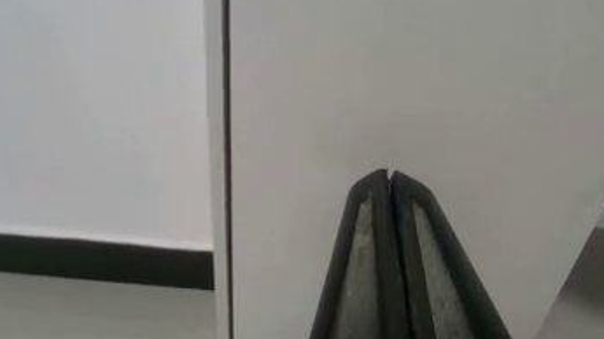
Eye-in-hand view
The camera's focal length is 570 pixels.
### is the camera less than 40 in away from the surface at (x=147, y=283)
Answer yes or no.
yes

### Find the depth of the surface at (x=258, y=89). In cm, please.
I'd say 28.3 cm.

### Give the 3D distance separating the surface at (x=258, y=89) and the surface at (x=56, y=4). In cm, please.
It's about 34.2 cm.

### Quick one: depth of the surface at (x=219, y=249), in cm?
About 34.9 cm.

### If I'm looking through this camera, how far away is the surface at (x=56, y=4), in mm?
It's 542 mm away.

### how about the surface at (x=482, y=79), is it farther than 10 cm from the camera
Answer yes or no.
yes

